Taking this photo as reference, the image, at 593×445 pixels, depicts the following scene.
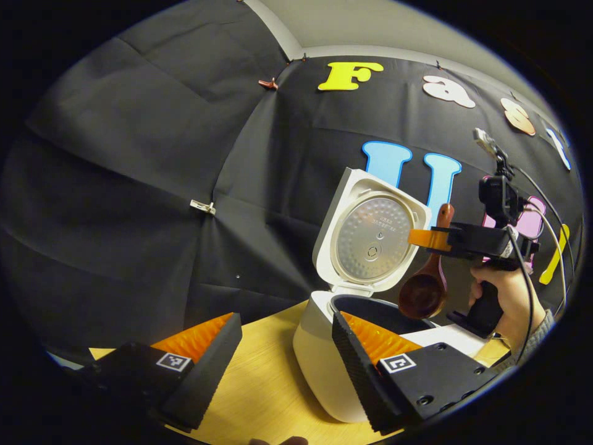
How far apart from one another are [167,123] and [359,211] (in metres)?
0.567

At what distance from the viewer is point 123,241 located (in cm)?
36.2

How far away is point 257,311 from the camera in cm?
69.0

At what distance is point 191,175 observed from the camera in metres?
0.531

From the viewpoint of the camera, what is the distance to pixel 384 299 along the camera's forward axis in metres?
0.564

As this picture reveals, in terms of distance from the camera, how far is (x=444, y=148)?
0.490 meters

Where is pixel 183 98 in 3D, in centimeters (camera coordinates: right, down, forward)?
(-33.8, -43.5, 41.8)

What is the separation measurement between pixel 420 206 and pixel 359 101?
1.953 ft

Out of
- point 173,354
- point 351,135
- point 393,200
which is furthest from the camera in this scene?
point 351,135

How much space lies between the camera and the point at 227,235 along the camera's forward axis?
26.10 inches

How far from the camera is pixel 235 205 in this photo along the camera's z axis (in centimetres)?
68.8

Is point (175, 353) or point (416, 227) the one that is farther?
point (416, 227)

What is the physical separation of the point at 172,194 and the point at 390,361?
1.975ft

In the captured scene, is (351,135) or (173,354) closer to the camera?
(173,354)

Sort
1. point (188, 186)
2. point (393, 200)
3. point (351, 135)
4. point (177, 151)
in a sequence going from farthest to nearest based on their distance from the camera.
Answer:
point (351, 135)
point (188, 186)
point (177, 151)
point (393, 200)

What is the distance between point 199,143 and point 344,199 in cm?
49.0

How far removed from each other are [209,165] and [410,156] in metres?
0.663

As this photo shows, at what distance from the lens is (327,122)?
69.0 centimetres

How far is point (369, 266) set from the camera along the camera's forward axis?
412 millimetres

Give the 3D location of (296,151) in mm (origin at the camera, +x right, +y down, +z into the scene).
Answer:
(1, -315, 726)

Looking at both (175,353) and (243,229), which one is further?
(243,229)

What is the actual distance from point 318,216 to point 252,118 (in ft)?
1.781

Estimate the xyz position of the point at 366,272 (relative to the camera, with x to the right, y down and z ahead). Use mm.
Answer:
(159, 126, 414)
